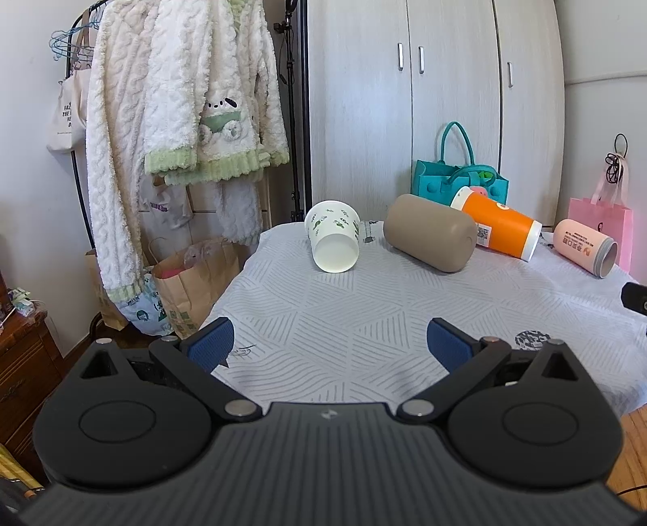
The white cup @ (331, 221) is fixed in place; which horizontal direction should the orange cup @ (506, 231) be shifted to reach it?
left
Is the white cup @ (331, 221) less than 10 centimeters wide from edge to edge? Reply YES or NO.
YES
